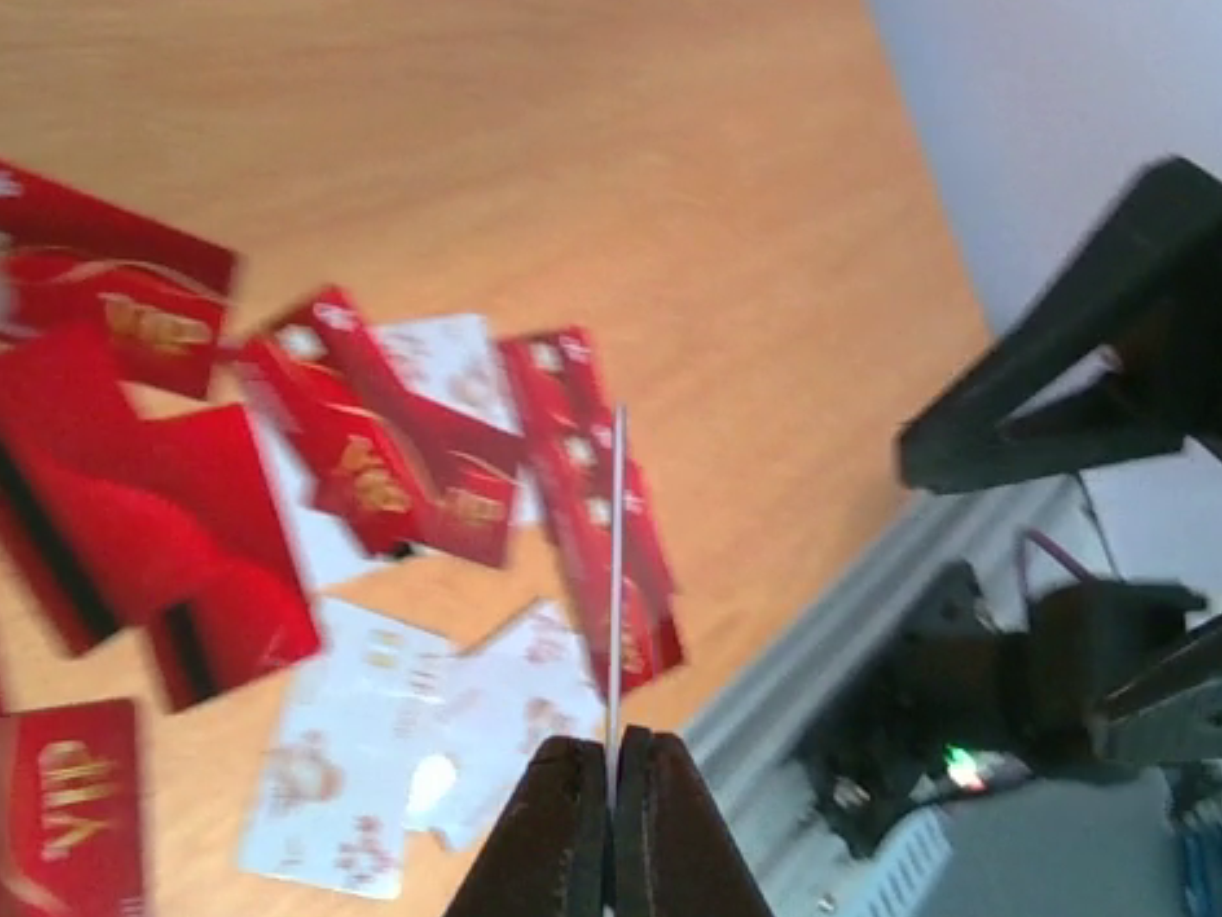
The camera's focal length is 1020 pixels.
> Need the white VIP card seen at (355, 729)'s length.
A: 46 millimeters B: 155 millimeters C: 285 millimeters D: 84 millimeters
D
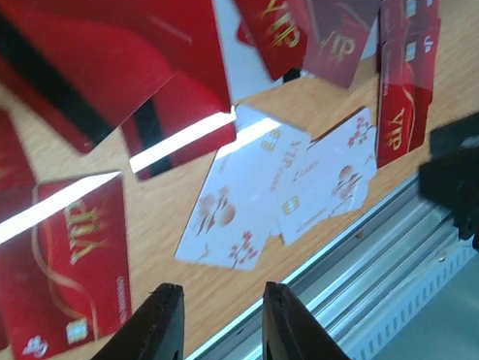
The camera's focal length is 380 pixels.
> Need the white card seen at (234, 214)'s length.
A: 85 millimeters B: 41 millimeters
A
